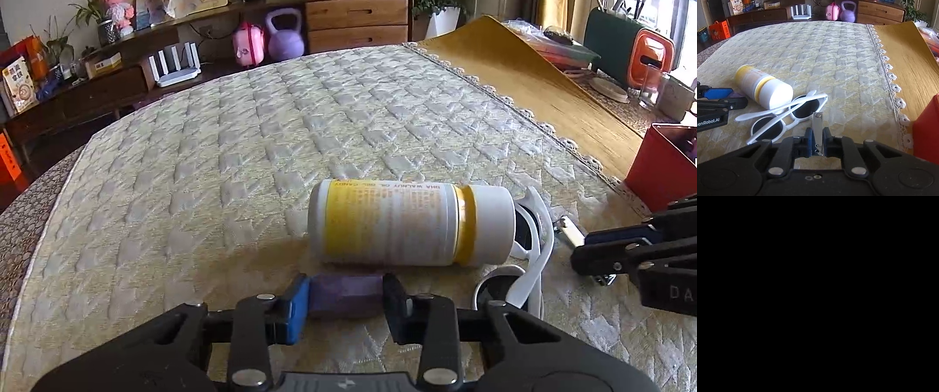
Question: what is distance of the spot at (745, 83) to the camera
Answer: ~19.2 centimetres.

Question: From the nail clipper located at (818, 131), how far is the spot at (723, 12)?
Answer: ~260.0 centimetres.

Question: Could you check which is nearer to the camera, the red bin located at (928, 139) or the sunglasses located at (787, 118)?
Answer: The red bin.

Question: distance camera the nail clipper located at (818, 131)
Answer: ~11.5 centimetres.

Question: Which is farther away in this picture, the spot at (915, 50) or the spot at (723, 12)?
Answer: The spot at (723, 12).

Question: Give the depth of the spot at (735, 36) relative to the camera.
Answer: ~45.5 centimetres.

